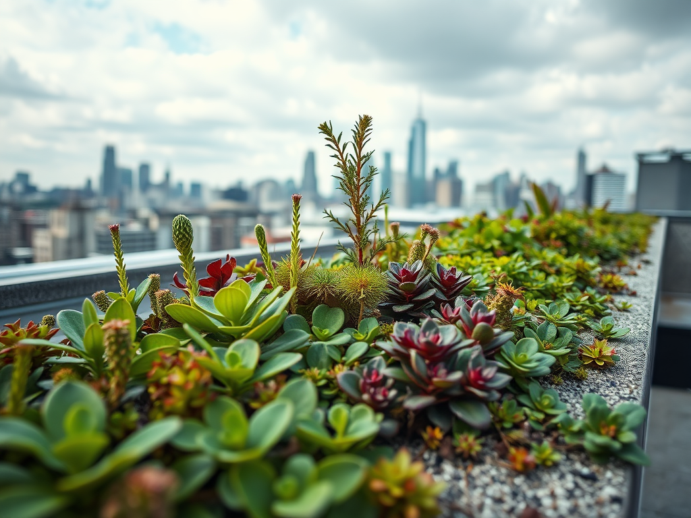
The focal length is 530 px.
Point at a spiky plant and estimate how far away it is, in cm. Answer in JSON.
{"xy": [356, 191], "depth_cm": 54.3}
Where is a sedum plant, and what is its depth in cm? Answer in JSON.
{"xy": [235, 430], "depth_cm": 32.4}
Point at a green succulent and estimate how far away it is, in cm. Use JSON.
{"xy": [237, 311], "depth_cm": 46.8}
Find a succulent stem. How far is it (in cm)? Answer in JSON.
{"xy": [295, 247], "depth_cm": 49.9}
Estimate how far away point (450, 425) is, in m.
0.40
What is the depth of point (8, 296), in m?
0.66
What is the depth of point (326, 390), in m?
0.42
